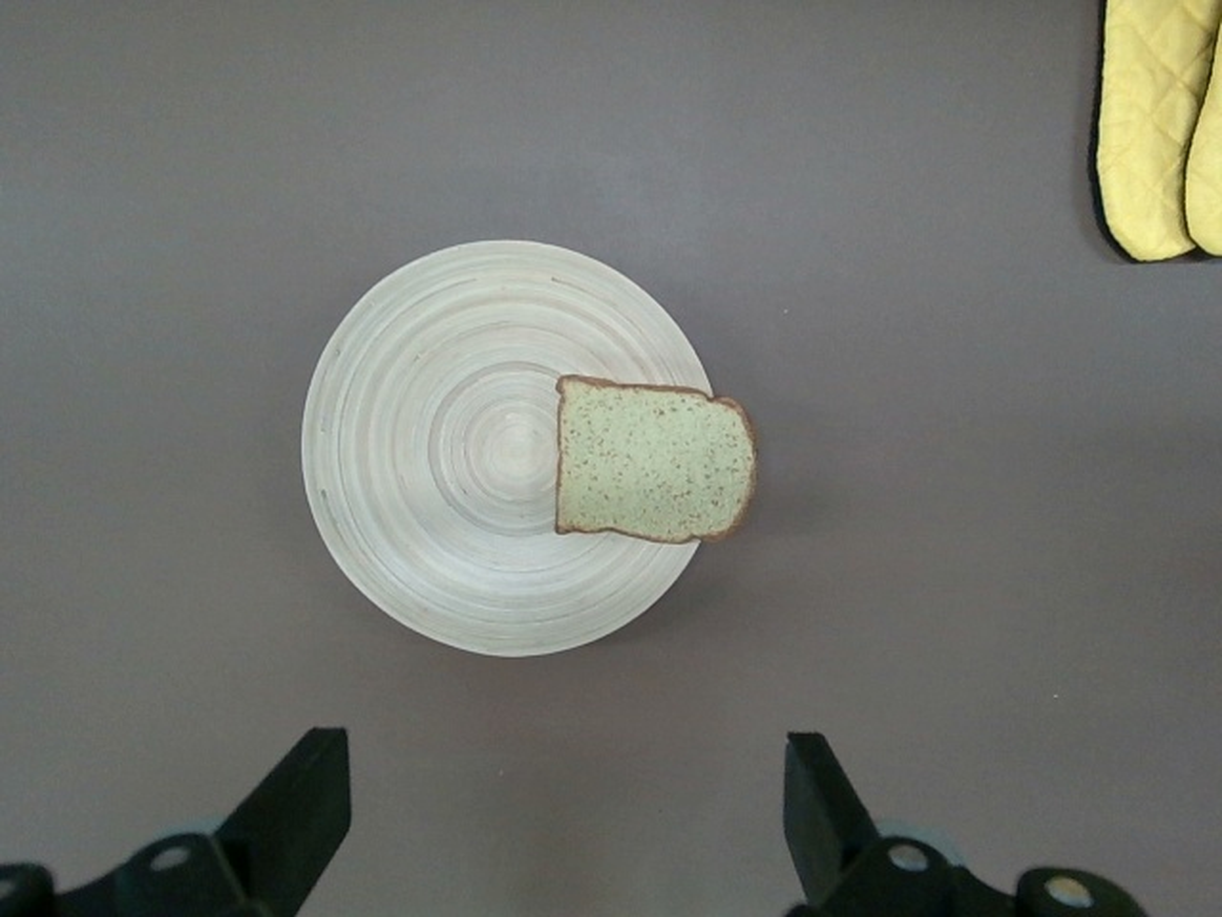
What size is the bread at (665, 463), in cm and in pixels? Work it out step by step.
True size ≈ 13.9 cm
Edge pixels: (561, 453), (754, 472)
Size in the image = sqrt((754 - 561)^2 + (472 - 453)^2) = 194 px
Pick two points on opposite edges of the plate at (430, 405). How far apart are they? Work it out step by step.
True size ≈ 29.6 cm
Edge pixels: (488, 652), (518, 242)
Size in the image = sqrt((518 - 488)^2 + (652 - 242)^2) = 411 px
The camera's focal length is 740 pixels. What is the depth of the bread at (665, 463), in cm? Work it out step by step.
Depth = focal length * true size / size in the image = 740 * 13.9 / 194 = 53.0 cm
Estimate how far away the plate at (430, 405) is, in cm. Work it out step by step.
Depth = focal length * true size / size in the image = 740 * 29.6 / 411 = 53.3 cm
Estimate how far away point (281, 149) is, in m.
0.521
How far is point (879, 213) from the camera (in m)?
0.530
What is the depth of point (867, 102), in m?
0.517
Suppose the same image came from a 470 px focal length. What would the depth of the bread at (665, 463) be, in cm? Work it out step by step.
Depth = focal length * true size / size in the image = 470 * 13.9 / 194 = 33.7 cm
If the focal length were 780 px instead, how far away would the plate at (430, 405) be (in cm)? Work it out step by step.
Depth = focal length * true size / size in the image = 780 * 29.6 / 411 = 56.2 cm
